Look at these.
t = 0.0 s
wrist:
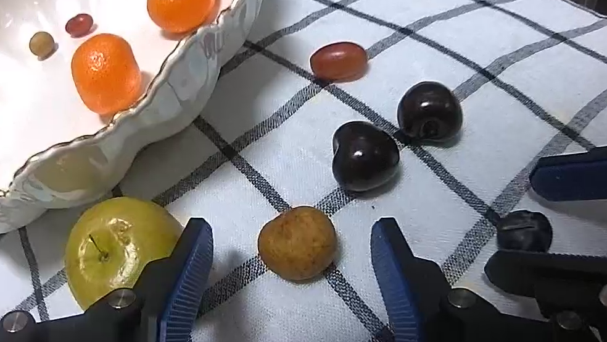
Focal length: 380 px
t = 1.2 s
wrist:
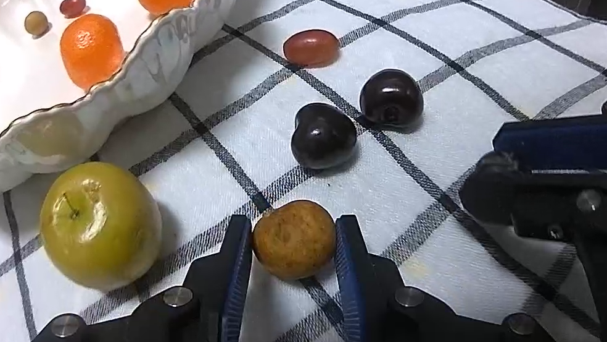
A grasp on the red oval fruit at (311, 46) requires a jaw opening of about 2 cm.
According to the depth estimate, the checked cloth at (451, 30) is 20 cm from the camera.
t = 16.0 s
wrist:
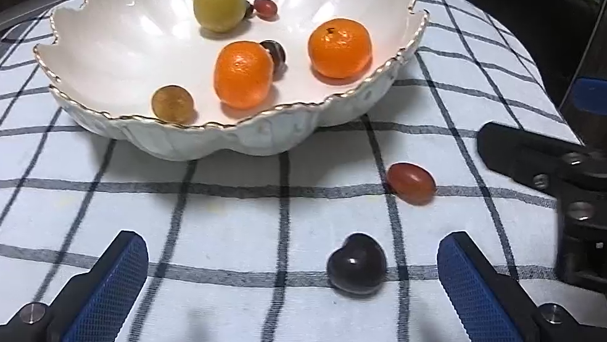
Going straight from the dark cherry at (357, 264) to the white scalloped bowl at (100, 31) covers 27 cm.
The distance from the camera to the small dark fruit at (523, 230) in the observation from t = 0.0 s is 11 cm.
